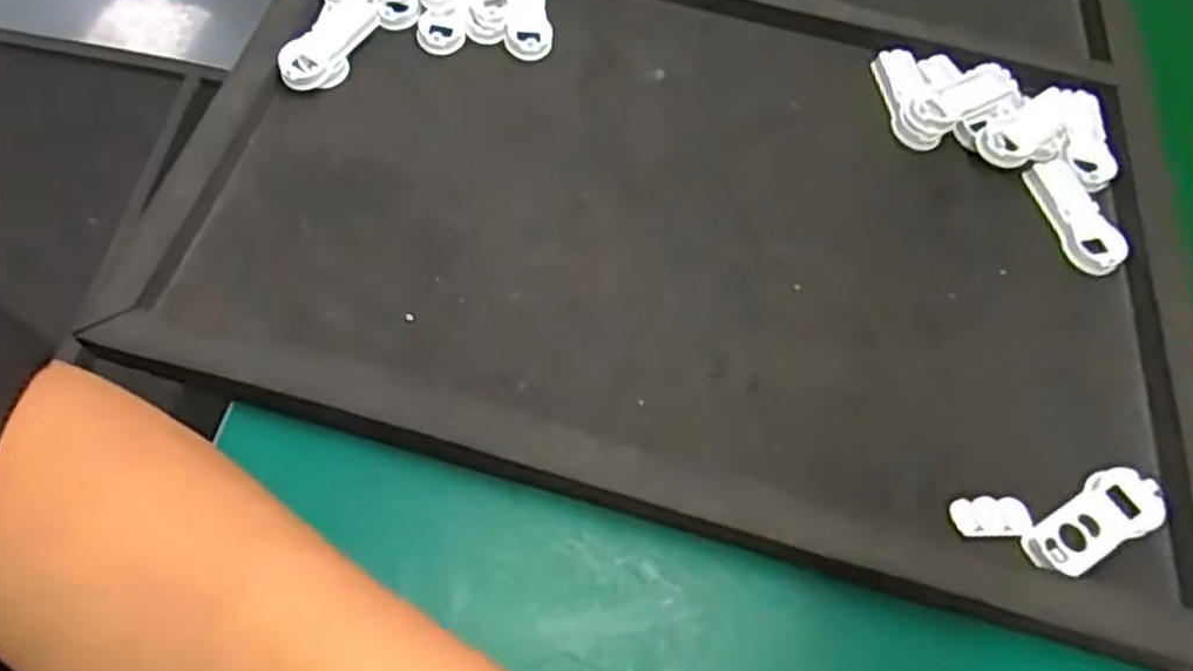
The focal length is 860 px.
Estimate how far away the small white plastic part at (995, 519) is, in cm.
31.3
